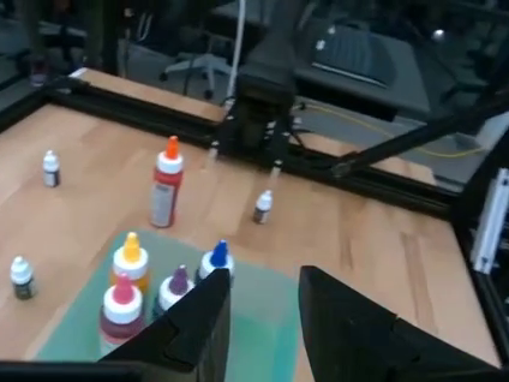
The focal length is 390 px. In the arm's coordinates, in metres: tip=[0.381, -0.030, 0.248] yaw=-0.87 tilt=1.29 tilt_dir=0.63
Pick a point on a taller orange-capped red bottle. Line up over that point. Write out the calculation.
Taller orange-capped red bottle: at (167, 184)
Going straight down, the gripper lands: below the picture
Error right in the picture ≈ -0.036 m
Error up in the picture ≈ 0.310 m
Picture right, in the arm's axes = (cos(yaw), sin(yaw)) = (cos(-0.87), sin(-0.87)) = (0.645, -0.764)
Picture up, in the arm's axes = (-sin(yaw), cos(yaw)) = (0.764, 0.645)
Move = error right × picture right + error up × picture up = -0.036 × (0.645, -0.764) + 0.310 × (0.764, 0.645) = (0.214, 0.227) m
Target = tip + move = (0.381, -0.030) + (0.214, 0.227) = (0.595, 0.197) m
Distance to move = √(0.214² + 0.227²) = 0.312 m
Lined up already (within 0.02 m)? 0.312 ≥ 0.02, so no
